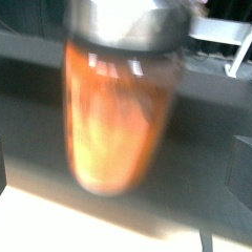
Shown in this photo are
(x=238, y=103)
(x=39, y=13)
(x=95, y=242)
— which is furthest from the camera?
(x=39, y=13)

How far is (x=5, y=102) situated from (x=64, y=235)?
0.240m

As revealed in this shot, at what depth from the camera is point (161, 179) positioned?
313 mm

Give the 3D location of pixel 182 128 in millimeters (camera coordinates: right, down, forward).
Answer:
(89, 4, 389)

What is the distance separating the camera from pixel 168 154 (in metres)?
0.346

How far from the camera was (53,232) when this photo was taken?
0.283 m

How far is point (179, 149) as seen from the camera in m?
0.355

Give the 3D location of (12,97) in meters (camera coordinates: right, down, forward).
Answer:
(-0.203, -0.052, 0.382)

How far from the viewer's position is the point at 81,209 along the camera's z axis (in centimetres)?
31.4

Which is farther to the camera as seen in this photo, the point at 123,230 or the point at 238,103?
the point at 238,103

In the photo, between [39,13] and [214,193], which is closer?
[214,193]

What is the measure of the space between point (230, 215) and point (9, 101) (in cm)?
36.7

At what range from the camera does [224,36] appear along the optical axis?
1.522 meters

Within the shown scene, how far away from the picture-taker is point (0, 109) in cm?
35.7

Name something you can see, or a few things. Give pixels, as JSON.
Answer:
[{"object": "orange jar", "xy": [114, 110]}]

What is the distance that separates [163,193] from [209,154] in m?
0.104

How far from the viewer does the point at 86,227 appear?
29.7cm

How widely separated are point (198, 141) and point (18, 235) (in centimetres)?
28.9
